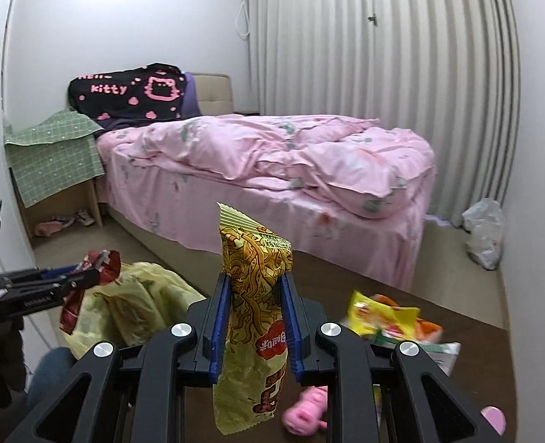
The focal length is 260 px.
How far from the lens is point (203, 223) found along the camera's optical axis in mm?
880

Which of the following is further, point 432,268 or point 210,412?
point 432,268

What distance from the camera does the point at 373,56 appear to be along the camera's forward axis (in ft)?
5.97

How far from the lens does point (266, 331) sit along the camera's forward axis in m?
0.12

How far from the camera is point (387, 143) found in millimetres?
1057

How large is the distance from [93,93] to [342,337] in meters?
2.07

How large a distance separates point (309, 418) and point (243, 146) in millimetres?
685

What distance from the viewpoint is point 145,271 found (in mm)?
426

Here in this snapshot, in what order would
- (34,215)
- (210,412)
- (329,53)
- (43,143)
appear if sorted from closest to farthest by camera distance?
(210,412) < (43,143) < (34,215) < (329,53)

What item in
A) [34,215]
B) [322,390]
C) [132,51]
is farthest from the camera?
[132,51]

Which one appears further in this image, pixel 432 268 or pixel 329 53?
pixel 329 53

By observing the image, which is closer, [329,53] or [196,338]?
[196,338]

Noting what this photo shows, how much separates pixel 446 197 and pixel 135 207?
2.33m

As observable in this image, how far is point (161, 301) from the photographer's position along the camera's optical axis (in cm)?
43.6

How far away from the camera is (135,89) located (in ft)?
5.32

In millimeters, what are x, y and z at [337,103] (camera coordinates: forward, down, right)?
(2222, -1103, 626)

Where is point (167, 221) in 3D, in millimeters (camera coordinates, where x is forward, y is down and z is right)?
(1044, 1, -446)

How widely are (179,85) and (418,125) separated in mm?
2072

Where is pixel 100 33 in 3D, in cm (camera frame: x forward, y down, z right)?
(128.5, -147.7, -131.3)

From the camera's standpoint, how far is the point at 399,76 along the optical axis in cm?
177.4

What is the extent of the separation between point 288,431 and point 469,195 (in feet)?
7.46

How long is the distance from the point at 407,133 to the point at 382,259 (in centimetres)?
117.2

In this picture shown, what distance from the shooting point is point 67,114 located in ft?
4.07
